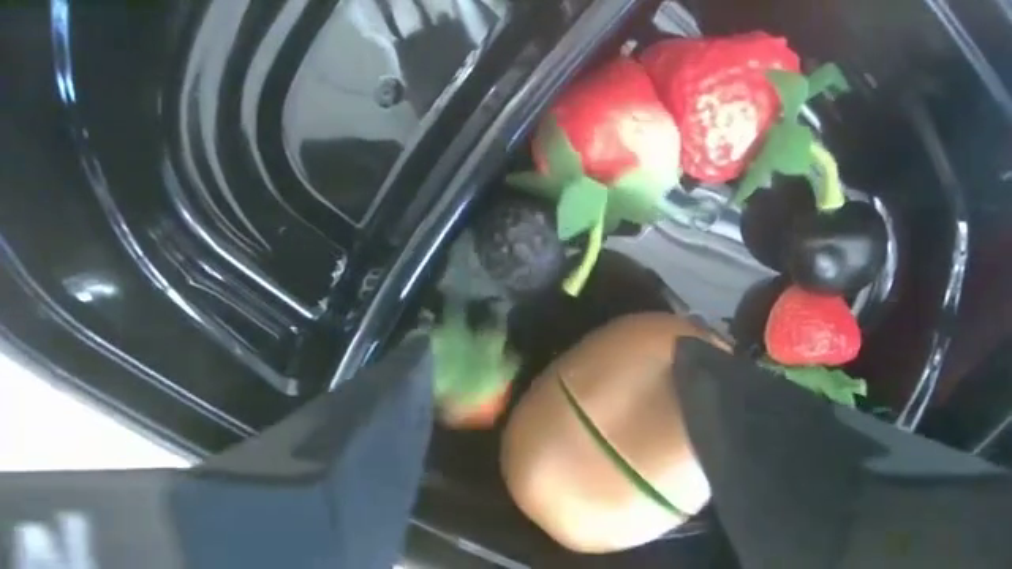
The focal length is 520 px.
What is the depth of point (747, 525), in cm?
7.8
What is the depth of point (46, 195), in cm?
9.8
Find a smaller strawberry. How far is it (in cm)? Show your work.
Position in the image: (811, 331)
Opposite edges: (812, 293), (812, 364)
Size in pixels = 364 - 293 = 71 px
Physical size ≈ 1.9 cm
Distance = focal length * physical size / size in pixels = 520 * 1.9 / 71 = 13.9 cm
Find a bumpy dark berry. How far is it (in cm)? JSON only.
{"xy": [514, 245], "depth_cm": 10.8}
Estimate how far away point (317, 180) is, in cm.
12.9
